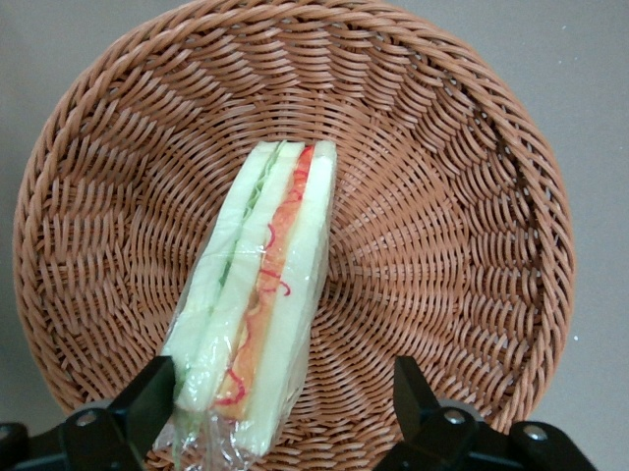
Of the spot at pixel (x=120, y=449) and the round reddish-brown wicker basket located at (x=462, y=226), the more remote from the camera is the round reddish-brown wicker basket located at (x=462, y=226).
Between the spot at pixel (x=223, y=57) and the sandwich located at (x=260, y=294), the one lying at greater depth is the spot at pixel (x=223, y=57).
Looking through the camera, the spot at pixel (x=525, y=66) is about two hundred twenty-six millimetres away.
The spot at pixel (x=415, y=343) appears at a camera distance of two hundred forty-one millimetres.
